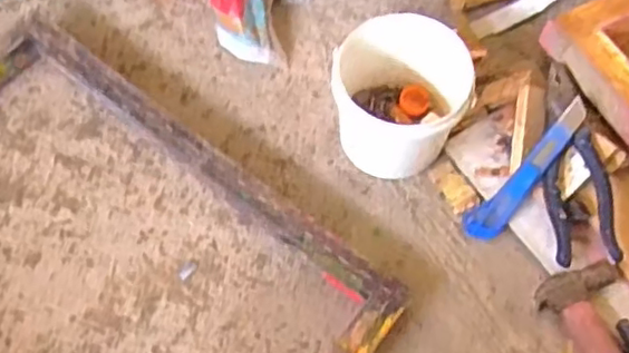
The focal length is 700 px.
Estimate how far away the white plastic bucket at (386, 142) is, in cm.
68.0
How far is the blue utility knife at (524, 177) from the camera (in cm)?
67.3
